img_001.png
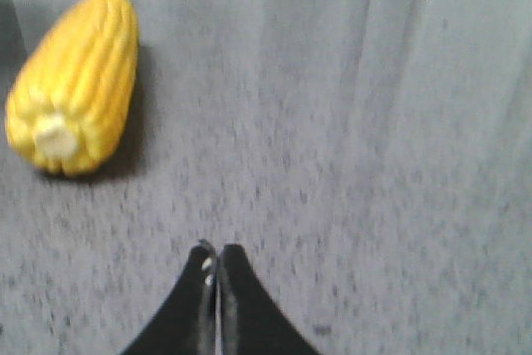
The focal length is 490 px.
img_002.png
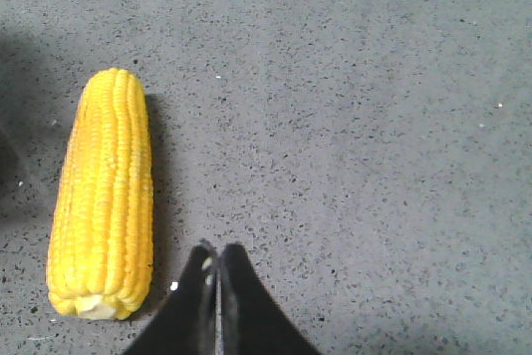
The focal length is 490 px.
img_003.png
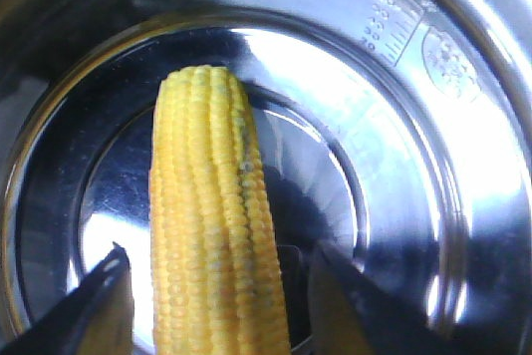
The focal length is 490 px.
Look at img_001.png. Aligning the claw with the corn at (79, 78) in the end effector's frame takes 60 mm to the left and 24 mm up.
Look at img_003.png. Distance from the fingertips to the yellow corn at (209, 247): 47 mm.
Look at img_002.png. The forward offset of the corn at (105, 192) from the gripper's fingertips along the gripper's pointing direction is 127 mm.
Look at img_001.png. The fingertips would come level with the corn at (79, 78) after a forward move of 114 mm.
